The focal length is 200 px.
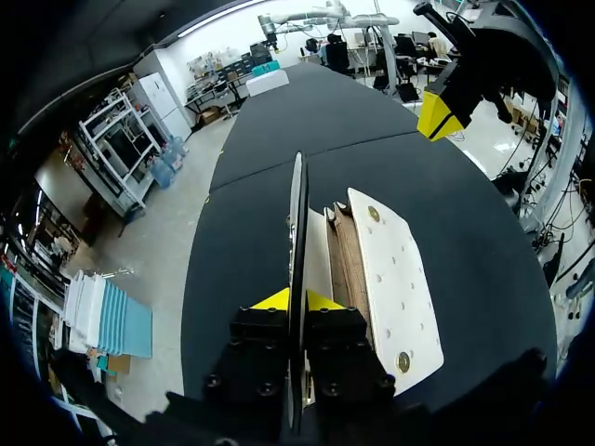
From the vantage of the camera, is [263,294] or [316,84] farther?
[316,84]

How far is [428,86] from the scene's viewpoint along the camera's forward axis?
11.4 centimetres

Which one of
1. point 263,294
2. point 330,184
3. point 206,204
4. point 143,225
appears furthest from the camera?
point 143,225

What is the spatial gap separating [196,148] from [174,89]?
2.194m

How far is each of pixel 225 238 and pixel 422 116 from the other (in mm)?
394

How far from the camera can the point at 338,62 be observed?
10.851ft

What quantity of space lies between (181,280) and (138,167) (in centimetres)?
278.8

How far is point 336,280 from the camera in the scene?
162 mm

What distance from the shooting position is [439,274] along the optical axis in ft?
0.743

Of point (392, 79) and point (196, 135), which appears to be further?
point (196, 135)

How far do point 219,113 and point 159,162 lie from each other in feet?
8.844

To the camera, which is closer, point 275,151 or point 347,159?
point 347,159

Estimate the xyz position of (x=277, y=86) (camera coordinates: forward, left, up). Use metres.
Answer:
(1.207, 0.147, 0.994)

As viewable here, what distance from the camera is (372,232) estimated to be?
172 millimetres

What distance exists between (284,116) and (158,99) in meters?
4.291

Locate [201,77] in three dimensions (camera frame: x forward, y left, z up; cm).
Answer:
(389.9, 267.4, 399.7)

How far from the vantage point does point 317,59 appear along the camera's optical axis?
3.717 meters

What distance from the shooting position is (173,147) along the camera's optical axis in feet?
9.140

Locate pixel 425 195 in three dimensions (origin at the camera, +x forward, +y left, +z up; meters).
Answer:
(0.314, -0.242, 0.048)

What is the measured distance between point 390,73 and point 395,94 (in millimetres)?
264

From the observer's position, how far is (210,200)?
0.499 meters

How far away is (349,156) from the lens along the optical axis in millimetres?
443

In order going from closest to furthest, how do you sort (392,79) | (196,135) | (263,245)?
(263,245) < (392,79) < (196,135)
